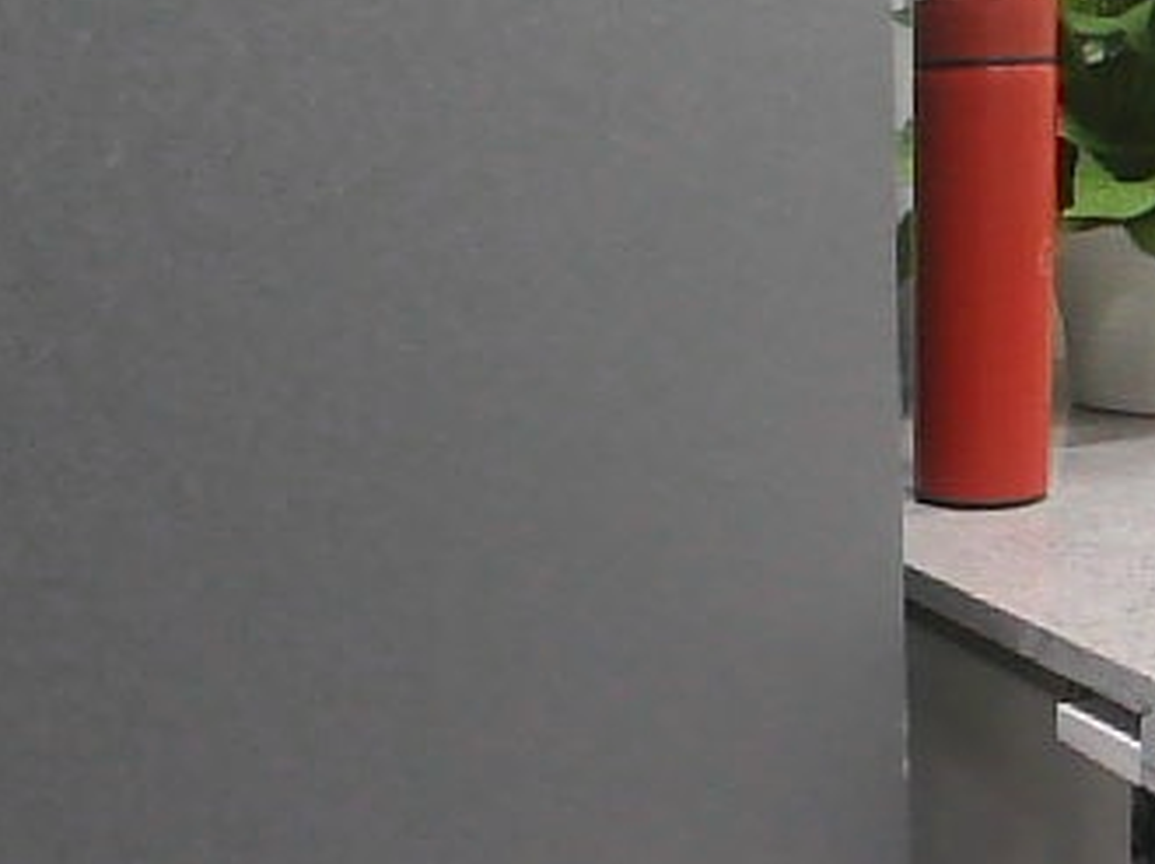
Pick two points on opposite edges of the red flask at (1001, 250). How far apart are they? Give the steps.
True size ≈ 6.6 cm
Endpoints: (918, 250), (1055, 250)
Size in pixels = 1055 − 918 = 137 px
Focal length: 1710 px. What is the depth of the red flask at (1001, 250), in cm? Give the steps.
Distance from the camera = focal length × true size / size in pixels = 1710 × 6.6 / 137 = 82.4 cm
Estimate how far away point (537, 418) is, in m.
0.50
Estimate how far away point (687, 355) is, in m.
0.52
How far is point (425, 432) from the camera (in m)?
0.48
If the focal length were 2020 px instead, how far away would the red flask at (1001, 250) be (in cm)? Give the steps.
Distance from the camera = focal length × true size / size in pixels = 2020 × 6.6 / 137 = 97.3 cm
